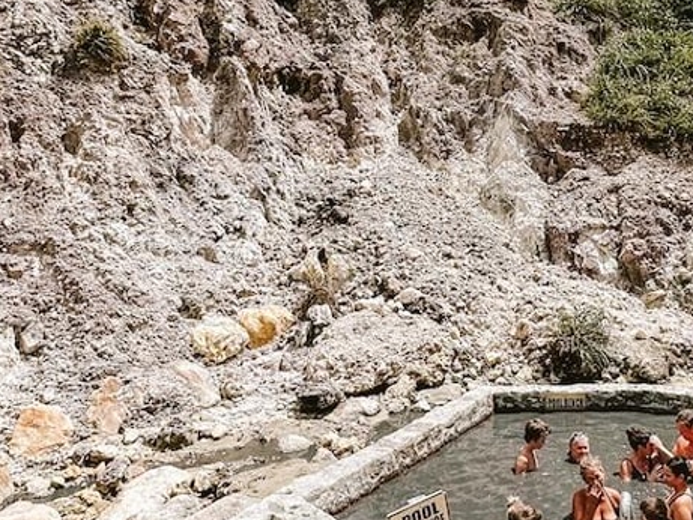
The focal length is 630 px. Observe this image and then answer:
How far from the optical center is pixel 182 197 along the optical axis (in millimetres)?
11486

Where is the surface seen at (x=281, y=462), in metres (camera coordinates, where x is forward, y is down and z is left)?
(7.22, 2.28, 0.62)

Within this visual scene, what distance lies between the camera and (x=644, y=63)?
14539 mm

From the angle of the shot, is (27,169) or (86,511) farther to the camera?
(27,169)

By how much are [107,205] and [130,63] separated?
304 centimetres

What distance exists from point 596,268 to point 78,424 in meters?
8.93

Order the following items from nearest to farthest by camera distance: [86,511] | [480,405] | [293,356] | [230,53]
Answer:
[86,511]
[480,405]
[293,356]
[230,53]

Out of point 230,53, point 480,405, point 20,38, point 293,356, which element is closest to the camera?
point 480,405

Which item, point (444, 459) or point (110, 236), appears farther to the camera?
point (110, 236)

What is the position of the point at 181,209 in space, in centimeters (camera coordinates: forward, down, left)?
(1131, -81, 256)

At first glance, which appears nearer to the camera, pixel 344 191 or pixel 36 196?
pixel 36 196

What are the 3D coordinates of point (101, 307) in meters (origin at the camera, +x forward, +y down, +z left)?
(9.51, 0.69, 3.20)

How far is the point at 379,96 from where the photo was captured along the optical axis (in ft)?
47.5

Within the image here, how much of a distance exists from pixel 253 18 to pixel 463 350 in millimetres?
8819

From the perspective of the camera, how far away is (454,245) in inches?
467

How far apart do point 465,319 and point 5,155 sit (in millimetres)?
7163

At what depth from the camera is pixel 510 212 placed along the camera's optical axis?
41.9 feet

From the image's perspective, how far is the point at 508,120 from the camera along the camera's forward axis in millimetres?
13828

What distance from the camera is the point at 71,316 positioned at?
30.6 feet

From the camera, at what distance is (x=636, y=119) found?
1310cm

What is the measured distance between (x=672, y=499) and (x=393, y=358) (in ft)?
16.0

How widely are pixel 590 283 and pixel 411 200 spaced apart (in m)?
3.92

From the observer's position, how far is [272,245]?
11.8 m
